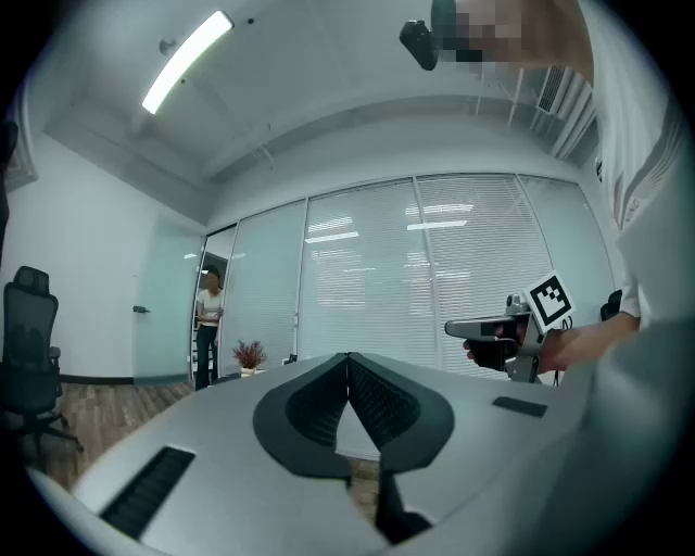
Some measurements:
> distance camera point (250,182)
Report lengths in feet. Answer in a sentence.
The range from the camera to point (250,182) is 7.0 feet.
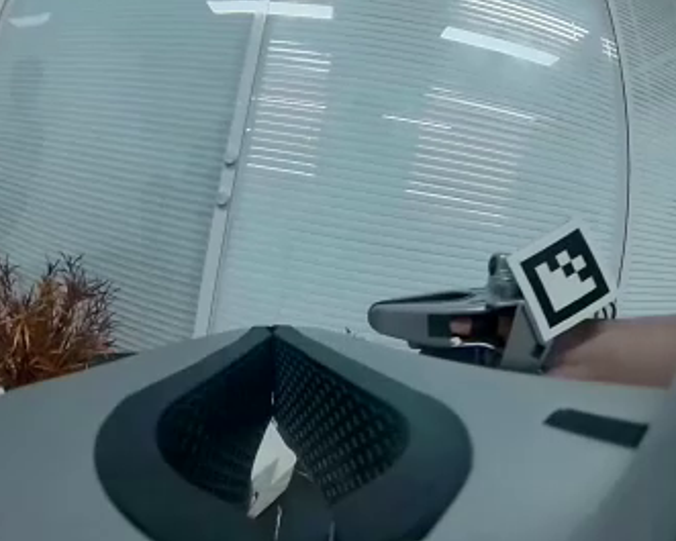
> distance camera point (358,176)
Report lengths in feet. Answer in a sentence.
The range from the camera to point (358,176) is 2.2 feet.
